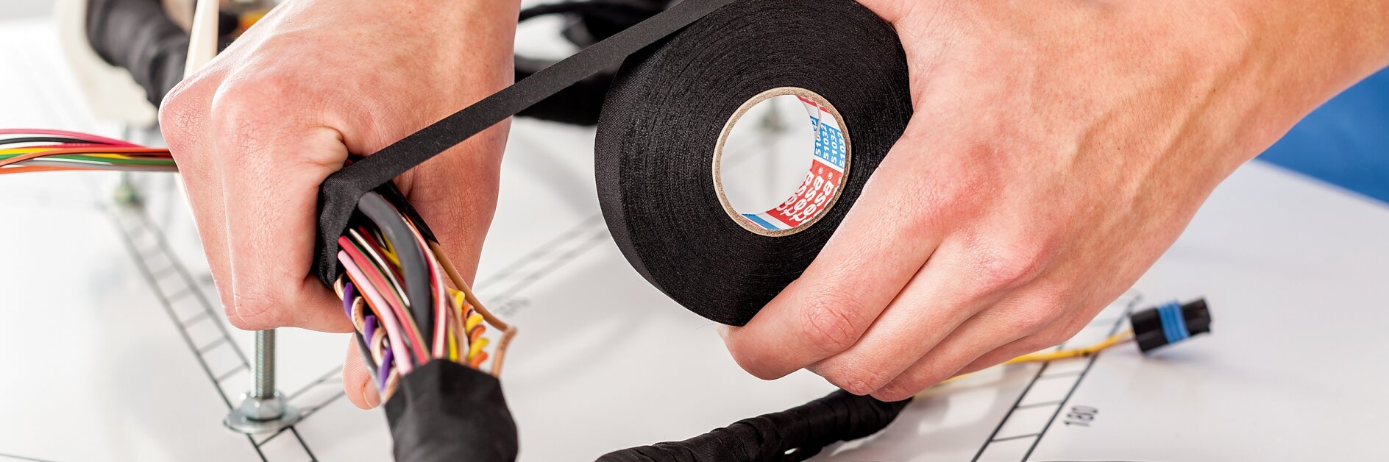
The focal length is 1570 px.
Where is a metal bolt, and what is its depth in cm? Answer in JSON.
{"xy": [263, 394], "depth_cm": 47.8}
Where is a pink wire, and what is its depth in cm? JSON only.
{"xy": [377, 303], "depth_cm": 35.4}
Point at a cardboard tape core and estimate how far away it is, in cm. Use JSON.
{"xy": [816, 175], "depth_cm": 46.6}
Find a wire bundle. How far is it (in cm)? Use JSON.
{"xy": [409, 299], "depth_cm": 33.6}
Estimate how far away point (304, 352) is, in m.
0.532
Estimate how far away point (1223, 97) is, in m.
0.448
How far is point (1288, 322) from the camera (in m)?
0.568
